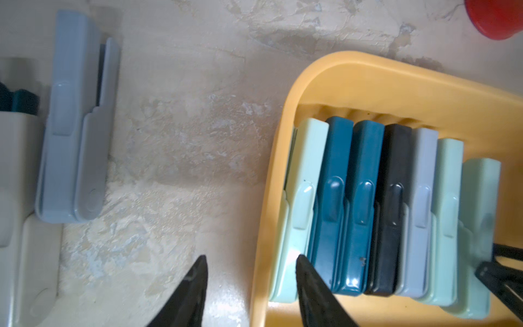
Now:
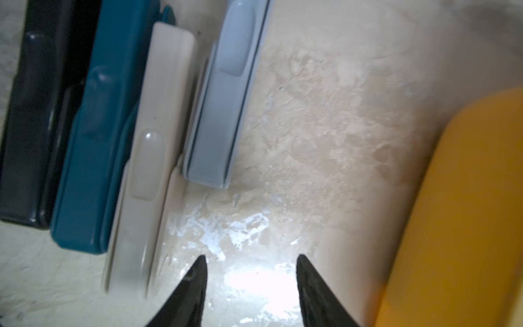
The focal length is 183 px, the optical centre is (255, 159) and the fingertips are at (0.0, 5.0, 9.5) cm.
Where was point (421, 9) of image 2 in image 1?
[244, 47]
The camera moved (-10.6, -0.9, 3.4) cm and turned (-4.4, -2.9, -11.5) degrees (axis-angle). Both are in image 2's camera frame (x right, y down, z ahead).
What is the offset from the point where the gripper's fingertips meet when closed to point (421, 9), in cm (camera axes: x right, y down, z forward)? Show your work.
In image 1: (244, 47)
Lens distortion: small
With the camera's turn undone = (244, 47) rotated by (4.4, 2.9, 11.5) degrees = (278, 28)
Parallax in x = 278 - 421 = -143 px
Pixels from centre = 278 - 255 = 23 px
Depth = (focal length * move right - pixels from centre * move ahead) / parallax = (183 * (-10.6) - 23 * 3.4) / (-143) = (-1939.8 - 78.2) / (-143) = -2018 / (-143) = 14.1 cm
Right of the camera: about 12.8 cm
Down from the camera: about -10.9 cm
From the fingertips = (right, down, depth) - fingertips = (12.8, -10.9, 14.1) - (0.0, 5.0, 9.5) = (12.8, -15.9, 4.6) cm
Between the fingers? no
